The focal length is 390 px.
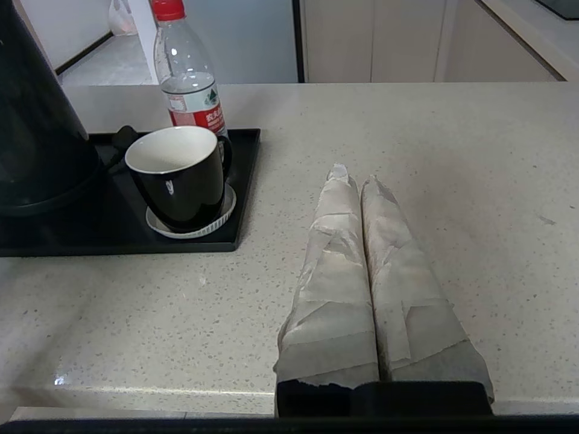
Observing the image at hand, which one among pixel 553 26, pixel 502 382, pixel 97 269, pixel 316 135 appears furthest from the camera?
pixel 553 26

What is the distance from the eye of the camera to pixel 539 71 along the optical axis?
2.968ft

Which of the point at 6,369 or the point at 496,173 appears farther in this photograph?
the point at 496,173

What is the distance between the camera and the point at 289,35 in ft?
5.621

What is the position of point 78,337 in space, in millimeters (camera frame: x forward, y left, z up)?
(360, 187, -108)

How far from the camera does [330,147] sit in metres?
0.544

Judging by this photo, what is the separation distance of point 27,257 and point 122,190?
123 millimetres

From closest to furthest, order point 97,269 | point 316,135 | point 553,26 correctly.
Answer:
point 97,269 < point 316,135 < point 553,26

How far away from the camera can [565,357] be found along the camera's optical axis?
12.14 inches

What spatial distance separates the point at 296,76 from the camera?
1850 millimetres

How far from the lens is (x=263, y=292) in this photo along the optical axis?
378mm

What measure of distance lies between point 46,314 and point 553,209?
0.553 m

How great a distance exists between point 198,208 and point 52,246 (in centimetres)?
16.0

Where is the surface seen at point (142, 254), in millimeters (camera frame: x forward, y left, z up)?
(425, 155, -40)

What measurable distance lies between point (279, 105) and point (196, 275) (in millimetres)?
354

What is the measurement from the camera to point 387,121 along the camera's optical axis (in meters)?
0.590

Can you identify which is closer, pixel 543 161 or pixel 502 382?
pixel 502 382

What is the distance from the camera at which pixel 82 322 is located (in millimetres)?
371

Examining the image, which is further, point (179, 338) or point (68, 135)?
point (68, 135)

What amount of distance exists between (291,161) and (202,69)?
0.156 metres

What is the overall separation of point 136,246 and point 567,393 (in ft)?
1.380

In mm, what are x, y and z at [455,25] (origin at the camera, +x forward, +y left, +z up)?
(1701, -757, 878)

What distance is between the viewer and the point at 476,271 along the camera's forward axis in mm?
375
